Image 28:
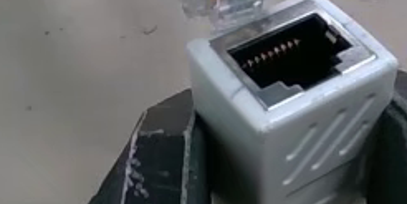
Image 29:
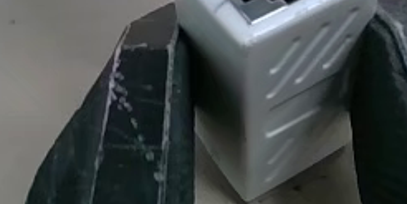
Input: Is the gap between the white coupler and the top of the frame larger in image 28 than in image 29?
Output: yes
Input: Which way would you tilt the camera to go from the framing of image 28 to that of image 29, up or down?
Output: down
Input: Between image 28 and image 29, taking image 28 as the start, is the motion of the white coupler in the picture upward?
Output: yes
